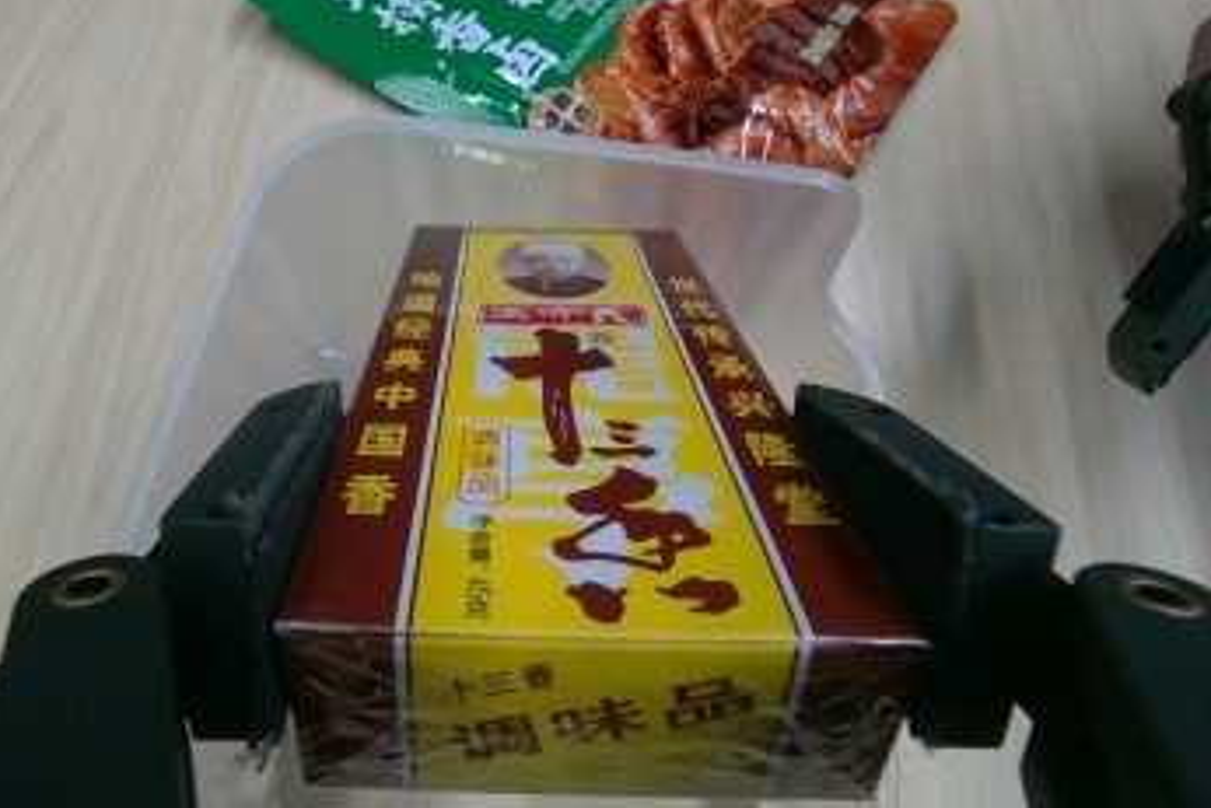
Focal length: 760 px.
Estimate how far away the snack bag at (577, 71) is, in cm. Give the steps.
Physical span ≈ 21.4 cm
Endpoints: (344, 71), (922, 71)
Apparent span = 922 - 344 = 578 px
Depth = focal length · physical span / apparent span = 760 · 21.4 / 578 = 28.1 cm
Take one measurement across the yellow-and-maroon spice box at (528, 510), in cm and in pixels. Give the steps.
Physical span ≈ 5.8 cm
Endpoints: (318, 507), (847, 517)
Apparent span = √((847 - 318)² + (517 - 507)²) = 529 px
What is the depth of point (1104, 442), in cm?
22.9
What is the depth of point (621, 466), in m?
0.088
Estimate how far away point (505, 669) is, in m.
0.070
